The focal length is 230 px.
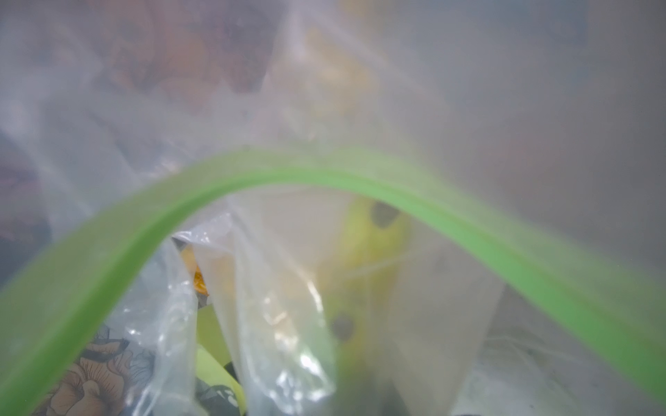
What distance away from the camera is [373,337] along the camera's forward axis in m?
0.161

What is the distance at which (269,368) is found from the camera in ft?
0.535

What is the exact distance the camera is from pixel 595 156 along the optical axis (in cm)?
15.8

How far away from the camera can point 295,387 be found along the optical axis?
212 millimetres

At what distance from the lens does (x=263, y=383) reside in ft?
0.531

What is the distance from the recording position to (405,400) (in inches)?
6.72

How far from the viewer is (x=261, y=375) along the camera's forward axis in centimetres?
16.3

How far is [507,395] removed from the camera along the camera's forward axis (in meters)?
0.170
